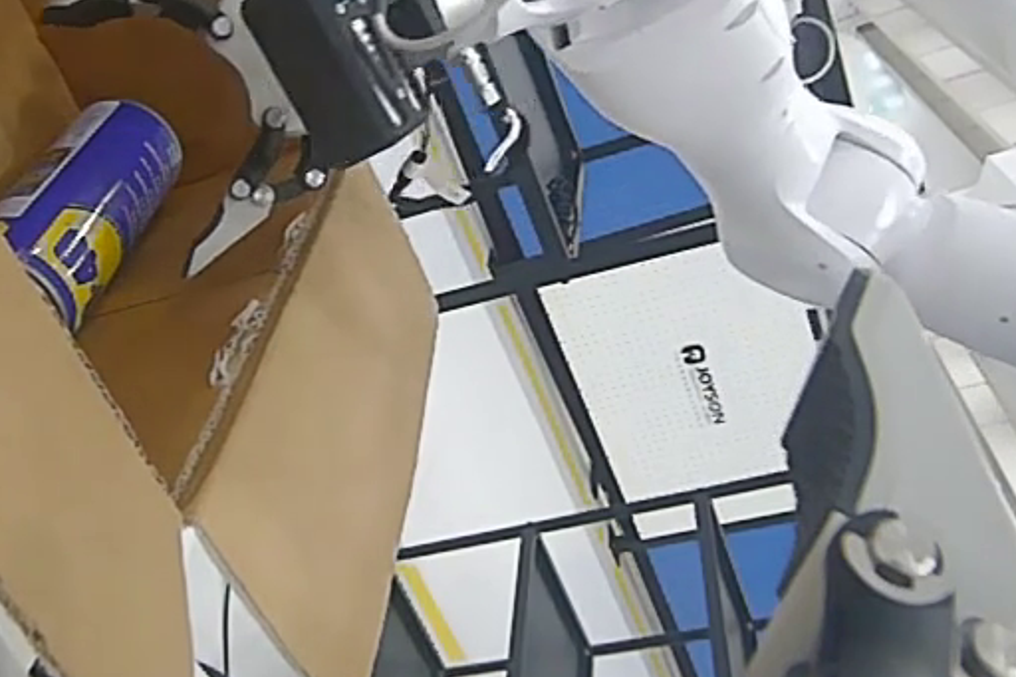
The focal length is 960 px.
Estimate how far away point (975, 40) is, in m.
5.558
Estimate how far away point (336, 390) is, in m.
0.425
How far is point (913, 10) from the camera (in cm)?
584.0
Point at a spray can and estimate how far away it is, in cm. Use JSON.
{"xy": [74, 215], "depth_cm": 43.5}
